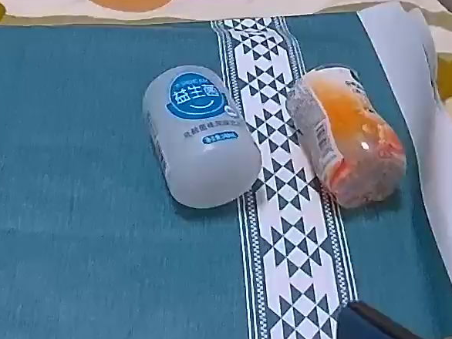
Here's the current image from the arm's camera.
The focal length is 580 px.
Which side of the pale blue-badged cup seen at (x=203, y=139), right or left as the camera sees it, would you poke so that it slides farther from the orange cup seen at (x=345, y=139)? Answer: Right.
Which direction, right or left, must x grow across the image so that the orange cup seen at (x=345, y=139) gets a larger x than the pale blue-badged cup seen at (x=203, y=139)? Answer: Right.
